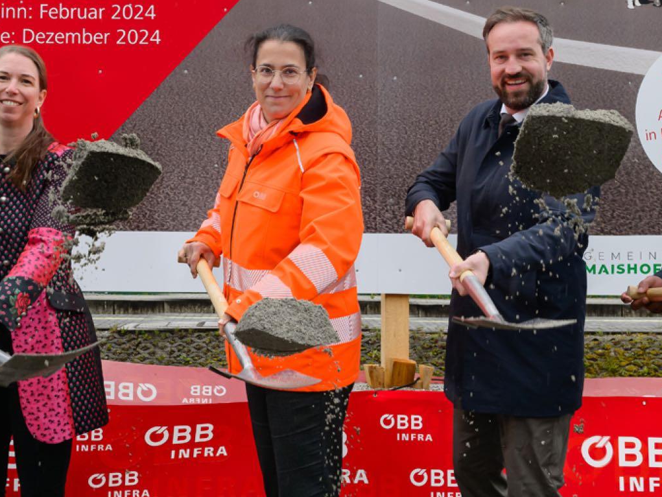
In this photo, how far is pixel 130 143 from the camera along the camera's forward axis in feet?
9.24

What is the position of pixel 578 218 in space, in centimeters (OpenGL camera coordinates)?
(65, 8, -266)

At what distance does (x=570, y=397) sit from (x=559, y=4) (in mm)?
2218

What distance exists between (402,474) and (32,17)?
7.86 feet

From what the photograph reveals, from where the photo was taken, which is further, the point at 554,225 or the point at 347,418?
the point at 347,418

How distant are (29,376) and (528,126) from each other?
54.5 inches

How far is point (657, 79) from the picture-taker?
4284mm

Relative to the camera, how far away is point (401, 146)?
166 inches

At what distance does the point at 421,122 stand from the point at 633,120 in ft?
2.91

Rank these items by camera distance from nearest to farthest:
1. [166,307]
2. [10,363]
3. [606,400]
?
[10,363], [606,400], [166,307]

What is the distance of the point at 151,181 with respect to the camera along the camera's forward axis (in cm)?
283

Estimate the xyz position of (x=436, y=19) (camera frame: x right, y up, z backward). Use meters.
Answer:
(0.44, 0.96, -4.27)

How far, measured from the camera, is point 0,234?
2685mm

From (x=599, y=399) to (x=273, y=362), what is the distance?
155 centimetres

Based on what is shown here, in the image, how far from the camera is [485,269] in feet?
8.32

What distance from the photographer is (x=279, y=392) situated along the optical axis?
257cm

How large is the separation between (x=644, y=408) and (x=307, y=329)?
175cm

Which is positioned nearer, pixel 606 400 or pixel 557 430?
pixel 557 430

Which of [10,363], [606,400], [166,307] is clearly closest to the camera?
[10,363]

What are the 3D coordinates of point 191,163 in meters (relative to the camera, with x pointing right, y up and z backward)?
(-0.59, 0.36, -4.20)

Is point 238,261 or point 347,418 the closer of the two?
point 238,261

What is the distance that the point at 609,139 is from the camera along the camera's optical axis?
8.51ft

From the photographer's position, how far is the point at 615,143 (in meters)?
2.61
